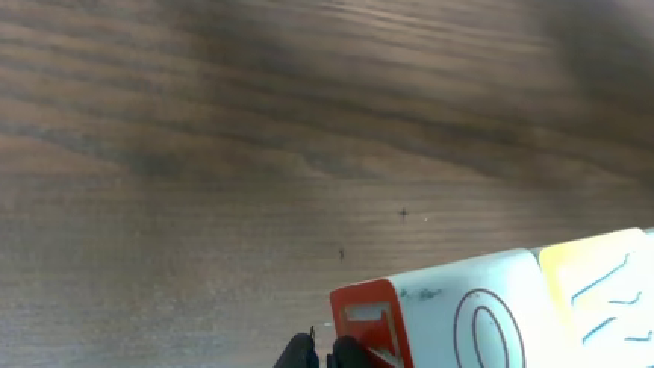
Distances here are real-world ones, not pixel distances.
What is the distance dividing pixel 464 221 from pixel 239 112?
0.124 meters

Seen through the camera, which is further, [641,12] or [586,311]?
[641,12]

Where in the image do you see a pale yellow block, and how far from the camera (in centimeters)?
[610, 315], 9.3 centimeters

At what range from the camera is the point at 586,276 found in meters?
0.093

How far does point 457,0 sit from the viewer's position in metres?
0.282

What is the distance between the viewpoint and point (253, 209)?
0.720ft

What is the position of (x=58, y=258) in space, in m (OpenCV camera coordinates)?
(-0.105, 0.029, 0.191)

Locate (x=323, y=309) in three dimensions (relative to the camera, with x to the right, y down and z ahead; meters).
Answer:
(-0.002, 0.056, 0.220)

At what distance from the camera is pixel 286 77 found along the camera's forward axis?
0.781 ft

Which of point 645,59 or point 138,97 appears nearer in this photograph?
point 138,97

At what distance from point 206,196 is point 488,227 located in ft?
0.471

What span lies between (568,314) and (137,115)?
18.4 cm

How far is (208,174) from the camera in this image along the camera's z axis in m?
0.216

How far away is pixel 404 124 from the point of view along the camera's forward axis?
0.253 m

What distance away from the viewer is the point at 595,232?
0.912 ft

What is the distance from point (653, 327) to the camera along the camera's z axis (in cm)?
9.6

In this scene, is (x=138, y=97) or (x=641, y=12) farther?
(x=641, y=12)

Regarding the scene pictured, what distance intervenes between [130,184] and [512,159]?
0.195 m
